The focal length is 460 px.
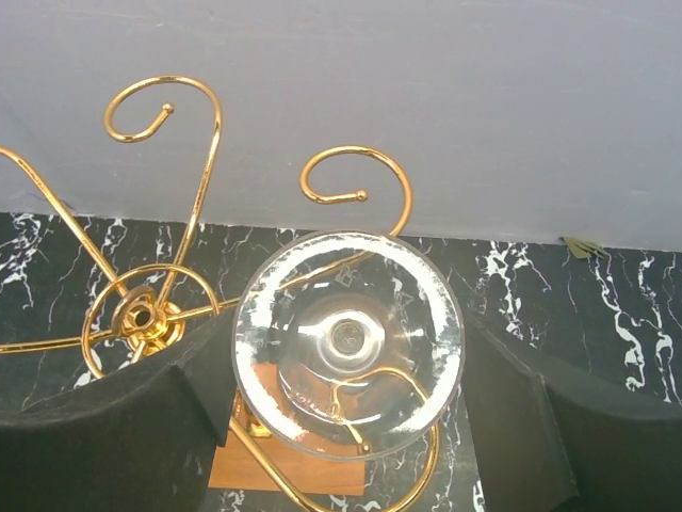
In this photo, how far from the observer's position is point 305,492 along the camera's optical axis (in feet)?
1.433

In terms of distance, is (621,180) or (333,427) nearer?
(333,427)

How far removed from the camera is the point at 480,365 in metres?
0.093

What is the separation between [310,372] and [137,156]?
1.381ft

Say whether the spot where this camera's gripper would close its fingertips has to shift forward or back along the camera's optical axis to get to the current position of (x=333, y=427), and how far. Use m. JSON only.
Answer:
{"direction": "back", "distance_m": 0.018}

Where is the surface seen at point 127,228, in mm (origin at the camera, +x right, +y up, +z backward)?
(-265, 34, -581)

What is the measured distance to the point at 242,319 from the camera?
13.2 centimetres

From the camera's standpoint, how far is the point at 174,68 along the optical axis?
0.381 m

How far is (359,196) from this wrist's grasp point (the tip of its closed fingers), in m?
0.074

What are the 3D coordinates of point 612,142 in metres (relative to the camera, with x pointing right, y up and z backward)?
(0.256, 0.107, -0.426)

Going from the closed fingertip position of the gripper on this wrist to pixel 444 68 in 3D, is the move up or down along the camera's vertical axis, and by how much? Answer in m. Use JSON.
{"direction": "up", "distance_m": 0.168}

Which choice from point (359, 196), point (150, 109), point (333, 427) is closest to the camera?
point (333, 427)

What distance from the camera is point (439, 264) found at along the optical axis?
565 millimetres

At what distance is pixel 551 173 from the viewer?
47.1 cm

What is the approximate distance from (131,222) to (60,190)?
0.084 meters

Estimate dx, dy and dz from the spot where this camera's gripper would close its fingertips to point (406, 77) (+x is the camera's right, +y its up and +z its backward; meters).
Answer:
(0.056, 0.164, -0.226)

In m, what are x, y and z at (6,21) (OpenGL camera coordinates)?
(-0.250, 0.175, -0.353)

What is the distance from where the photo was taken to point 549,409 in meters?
0.067

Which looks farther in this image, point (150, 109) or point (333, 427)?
point (150, 109)

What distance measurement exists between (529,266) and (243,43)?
411mm

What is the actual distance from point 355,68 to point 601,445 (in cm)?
36.8

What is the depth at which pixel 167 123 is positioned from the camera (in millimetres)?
437

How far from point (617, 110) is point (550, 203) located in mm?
141

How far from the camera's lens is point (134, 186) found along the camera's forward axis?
52.9 cm

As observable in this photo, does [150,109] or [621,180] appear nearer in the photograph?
[150,109]

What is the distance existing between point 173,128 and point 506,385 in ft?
1.414

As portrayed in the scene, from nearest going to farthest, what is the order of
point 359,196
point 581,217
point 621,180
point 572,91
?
point 359,196, point 572,91, point 621,180, point 581,217
